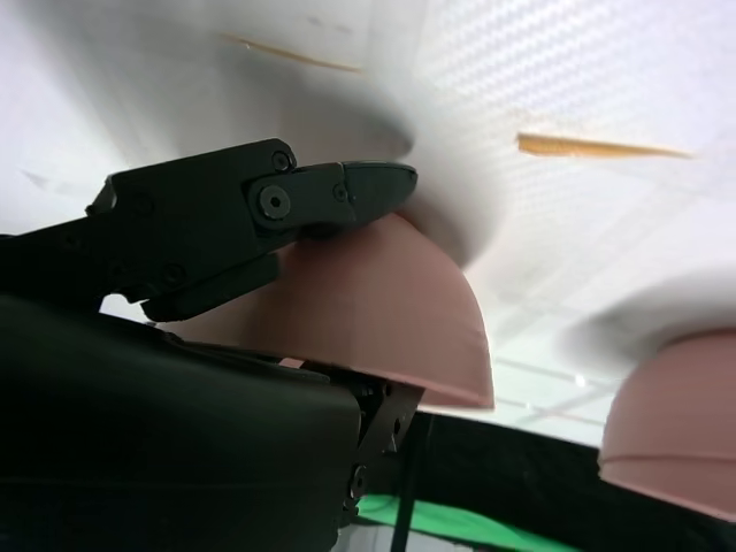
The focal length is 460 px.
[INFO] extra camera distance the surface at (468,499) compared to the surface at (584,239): 26.7 in
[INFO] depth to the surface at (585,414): 15.1 in
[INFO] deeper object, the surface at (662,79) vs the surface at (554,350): the surface at (554,350)
